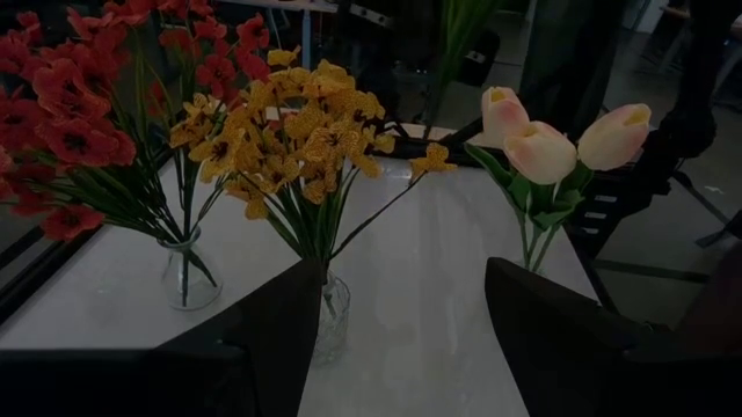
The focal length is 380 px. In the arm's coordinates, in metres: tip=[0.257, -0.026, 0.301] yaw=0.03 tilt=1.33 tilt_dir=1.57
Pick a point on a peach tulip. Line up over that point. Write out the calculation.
Peach tulip: at (615, 137)
Spot straight below the gripper: below the picture
Error right in the picture ~ 0.133 m
Error up in the picture ~ 0.128 m
Picture right, in the arm's axes = (cos(yaw), sin(yaw)) = (cos(0.03), sin(0.03)) = (1.000, 0.030)
Picture up, in the arm's axes = (-sin(yaw), cos(yaw)) = (-0.030, 1.000)
Move = error right * picture right + error up * picture up = 0.133 * (1.000, 0.030) + 0.128 * (-0.030, 1.000) = (0.129, 0.132) m
Goal = tip + move = (0.257, -0.026) + (0.129, 0.132) = (0.386, 0.106) m
Length of the move = sqrt(0.129**2 + 0.132**2) = 0.185 m
Lined up already (within 0.02 m)? 0.185 >= 0.02, so no
